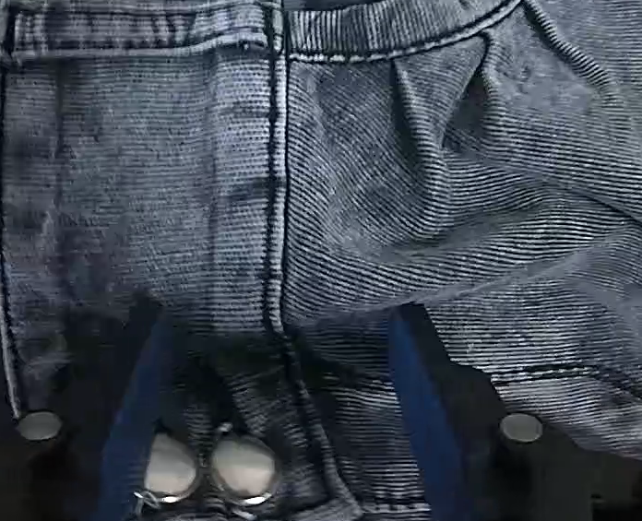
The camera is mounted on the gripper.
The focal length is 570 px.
I need to know: is pixel (534, 379) nearer the camera than pixel (457, 504) is?
Answer: no
Work out how far pixel (339, 29) is from the camera's viewpoint.
Answer: 11.8 centimeters
What's the camera's distance to pixel (467, 429)?
Answer: 8.2 centimeters
